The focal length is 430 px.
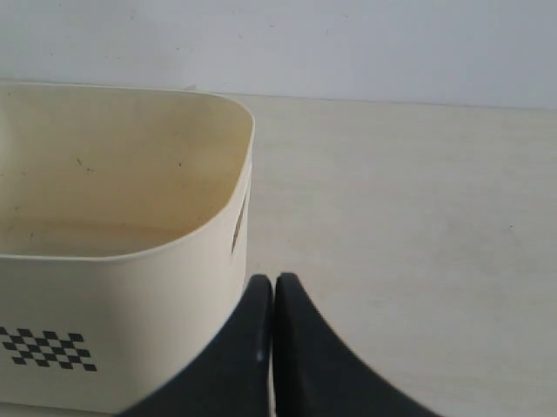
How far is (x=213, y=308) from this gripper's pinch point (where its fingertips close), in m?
0.120

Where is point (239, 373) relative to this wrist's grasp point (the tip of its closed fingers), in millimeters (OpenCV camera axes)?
(-5, -2, -50)

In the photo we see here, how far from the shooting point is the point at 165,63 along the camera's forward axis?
25.73 inches

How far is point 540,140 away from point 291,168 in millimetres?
324

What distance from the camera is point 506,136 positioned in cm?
55.4

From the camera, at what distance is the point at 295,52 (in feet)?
2.037

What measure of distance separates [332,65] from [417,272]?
14.47 inches

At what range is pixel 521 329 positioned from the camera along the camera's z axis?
31.2cm

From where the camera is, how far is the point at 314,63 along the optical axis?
2.056 feet

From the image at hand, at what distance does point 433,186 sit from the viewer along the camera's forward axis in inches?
18.19

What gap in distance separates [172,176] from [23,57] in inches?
19.35

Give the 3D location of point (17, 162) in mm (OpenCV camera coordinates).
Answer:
(-210, -22, 351)

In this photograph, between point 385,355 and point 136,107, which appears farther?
point 136,107

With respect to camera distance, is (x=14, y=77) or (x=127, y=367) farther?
(x=14, y=77)

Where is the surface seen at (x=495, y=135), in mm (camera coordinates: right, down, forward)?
(282, -71, 558)

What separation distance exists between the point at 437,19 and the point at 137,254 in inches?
21.39

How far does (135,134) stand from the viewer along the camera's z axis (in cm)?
33.1

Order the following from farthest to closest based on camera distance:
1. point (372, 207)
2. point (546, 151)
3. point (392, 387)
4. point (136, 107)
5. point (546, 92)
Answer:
point (546, 92)
point (546, 151)
point (372, 207)
point (136, 107)
point (392, 387)

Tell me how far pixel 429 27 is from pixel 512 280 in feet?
1.220

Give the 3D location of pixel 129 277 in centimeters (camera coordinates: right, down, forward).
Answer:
(-6.2, 3.7, 18.3)

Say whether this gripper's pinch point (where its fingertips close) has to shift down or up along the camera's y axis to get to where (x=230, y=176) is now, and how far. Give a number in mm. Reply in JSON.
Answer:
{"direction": "up", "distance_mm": 43}

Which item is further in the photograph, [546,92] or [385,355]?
[546,92]

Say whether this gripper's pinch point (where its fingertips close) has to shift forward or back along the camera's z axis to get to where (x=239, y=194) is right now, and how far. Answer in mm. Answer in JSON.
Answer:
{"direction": "forward", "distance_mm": 103}

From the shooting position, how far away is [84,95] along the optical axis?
1.045ft

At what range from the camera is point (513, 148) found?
1.740 ft

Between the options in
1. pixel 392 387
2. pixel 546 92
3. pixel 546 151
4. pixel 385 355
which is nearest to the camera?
pixel 392 387

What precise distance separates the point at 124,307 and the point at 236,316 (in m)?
0.123
